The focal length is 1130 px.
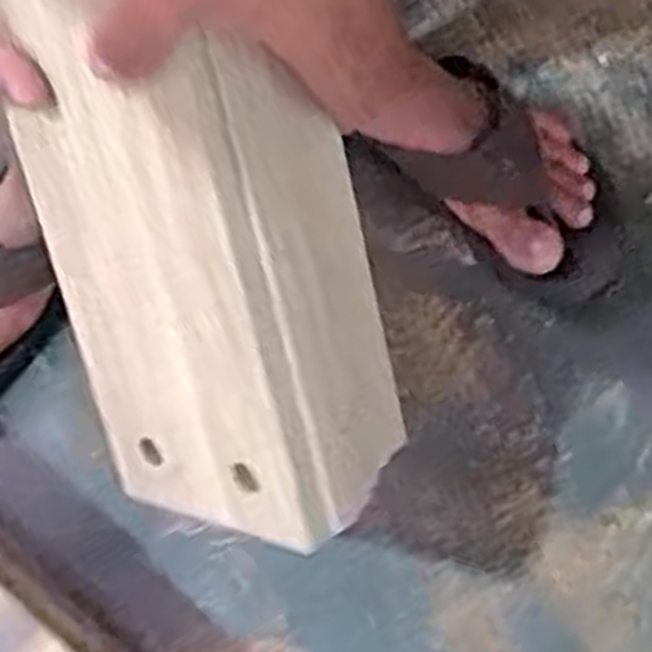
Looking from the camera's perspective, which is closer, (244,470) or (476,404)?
(244,470)

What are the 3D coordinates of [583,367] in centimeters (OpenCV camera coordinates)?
(15.6, 2.6, 67.5)

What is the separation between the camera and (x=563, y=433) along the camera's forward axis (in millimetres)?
661

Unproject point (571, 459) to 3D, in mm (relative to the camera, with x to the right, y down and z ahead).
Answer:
(143, 78, 653)

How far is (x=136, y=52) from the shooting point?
0.409 meters

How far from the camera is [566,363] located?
67.9 centimetres

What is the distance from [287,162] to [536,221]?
291 millimetres

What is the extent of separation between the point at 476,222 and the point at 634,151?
0.128 m

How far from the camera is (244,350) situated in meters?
0.446

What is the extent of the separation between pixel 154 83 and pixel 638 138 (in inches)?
16.86

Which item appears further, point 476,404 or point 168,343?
point 476,404

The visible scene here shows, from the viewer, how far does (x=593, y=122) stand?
29.62 inches

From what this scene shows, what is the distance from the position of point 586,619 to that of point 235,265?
12.23 inches

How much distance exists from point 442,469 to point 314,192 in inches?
10.68

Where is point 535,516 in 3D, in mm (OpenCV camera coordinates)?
(120, 109, 646)

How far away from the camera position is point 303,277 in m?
0.451

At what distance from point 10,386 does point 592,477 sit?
1.188 ft

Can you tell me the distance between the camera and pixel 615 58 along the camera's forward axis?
77.1cm

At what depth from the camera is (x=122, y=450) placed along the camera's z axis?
0.540 meters

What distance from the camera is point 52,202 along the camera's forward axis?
1.628 feet
